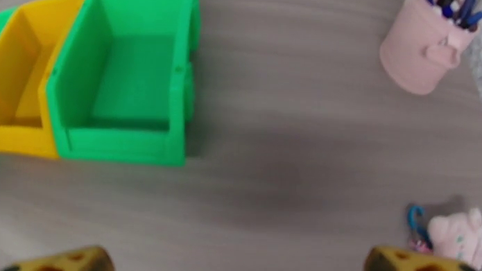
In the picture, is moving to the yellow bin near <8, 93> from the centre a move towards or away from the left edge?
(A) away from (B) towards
B
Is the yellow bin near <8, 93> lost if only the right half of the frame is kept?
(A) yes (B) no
A
